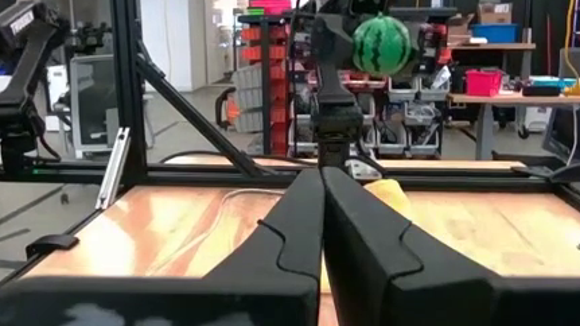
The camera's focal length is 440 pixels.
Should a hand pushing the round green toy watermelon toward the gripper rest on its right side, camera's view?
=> Yes.
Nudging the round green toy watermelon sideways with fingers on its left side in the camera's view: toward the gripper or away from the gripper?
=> Away from the gripper.
